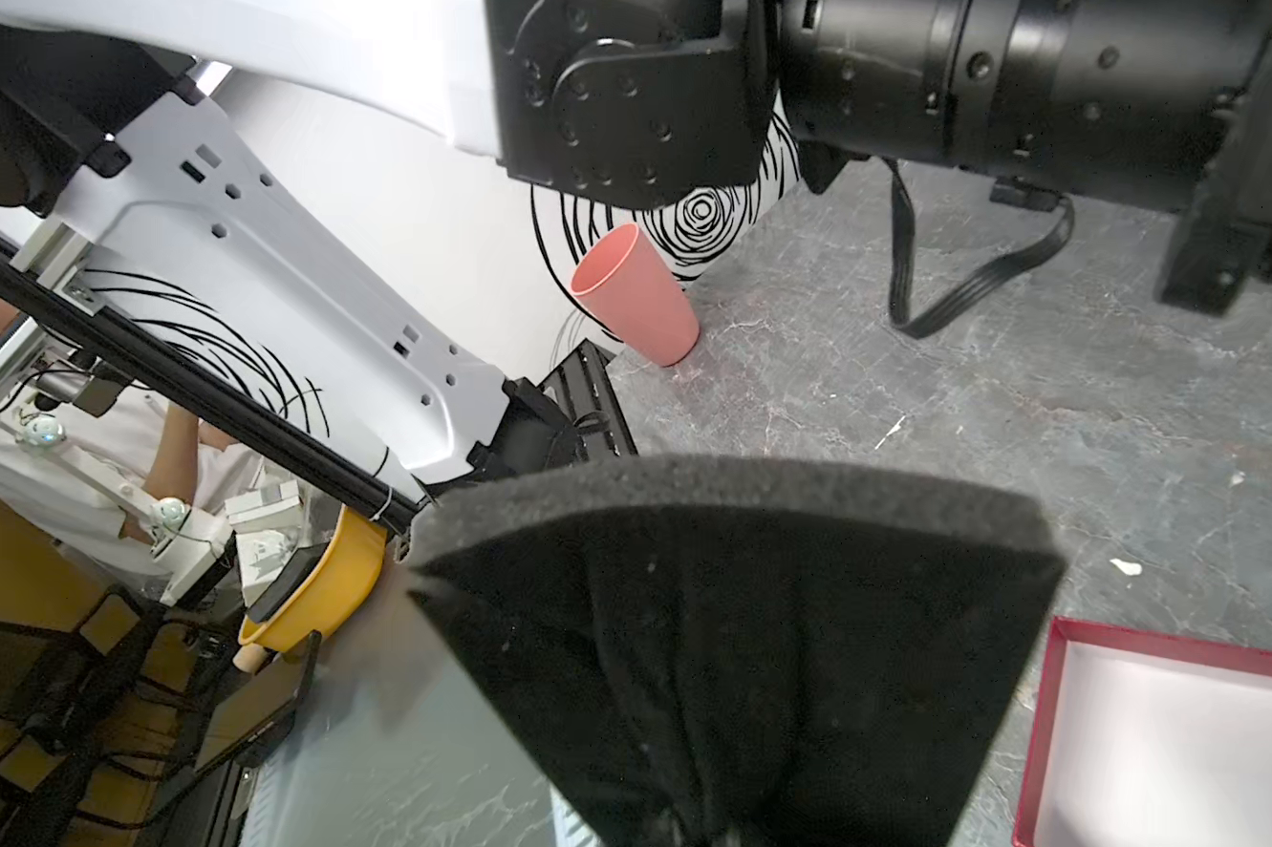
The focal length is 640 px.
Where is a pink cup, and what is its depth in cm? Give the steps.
Location: (626, 286)
Edge pixels: (592, 247), (692, 347)
Size in the image = √((692 − 592)² + (347 − 247)²) = 141 px
Physical size ≈ 11.9 cm
Distance = focal length × physical size / size in the image = 640 × 11.9 / 141 = 54.0 cm
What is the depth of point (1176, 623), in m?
0.251
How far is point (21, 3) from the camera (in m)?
0.198
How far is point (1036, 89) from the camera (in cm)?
14.2
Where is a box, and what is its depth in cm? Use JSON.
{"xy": [1180, 800], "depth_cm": 22.2}
